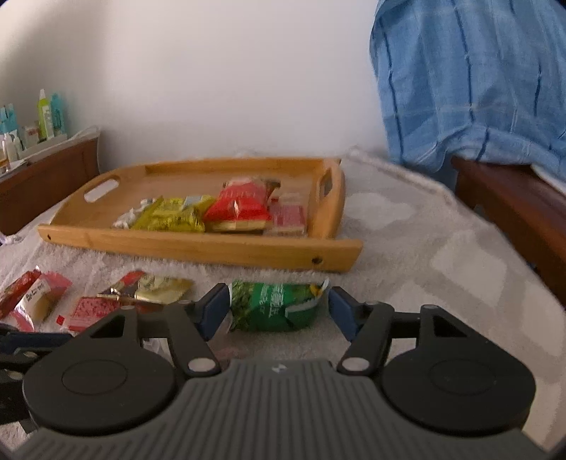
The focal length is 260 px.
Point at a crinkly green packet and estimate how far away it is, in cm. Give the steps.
Location: (274, 306)
Endpoints: (279, 283), (279, 332)
Apparent span = 332 - 283 = 49 px
Actual span ≈ 3.0 cm
Depth = focal length · actual span / apparent span = 260 · 3.0 / 49 = 15.9 cm
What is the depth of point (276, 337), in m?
0.15
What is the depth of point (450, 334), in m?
0.07
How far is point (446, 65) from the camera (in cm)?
38.7
